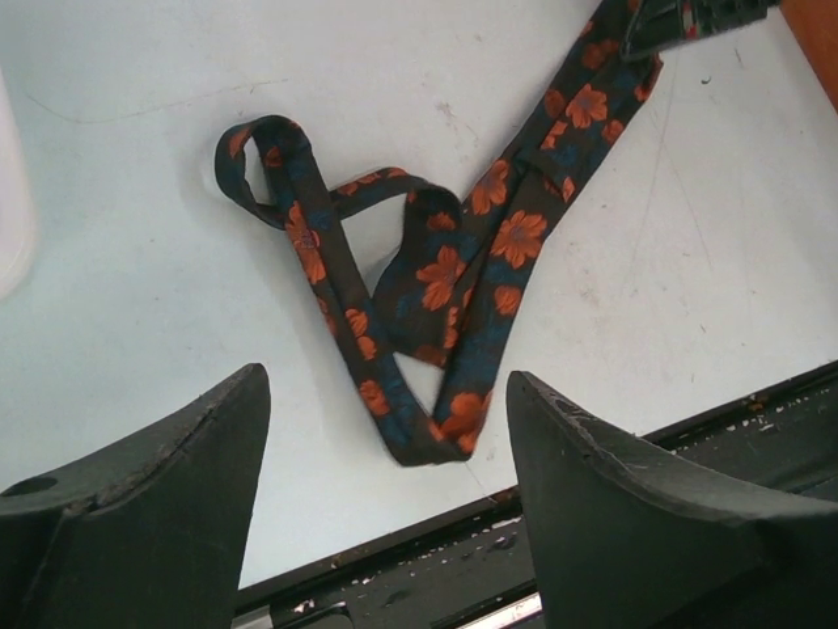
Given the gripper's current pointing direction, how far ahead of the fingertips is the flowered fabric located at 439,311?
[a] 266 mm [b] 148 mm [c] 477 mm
b
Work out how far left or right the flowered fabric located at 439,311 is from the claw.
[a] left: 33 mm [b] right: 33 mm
b
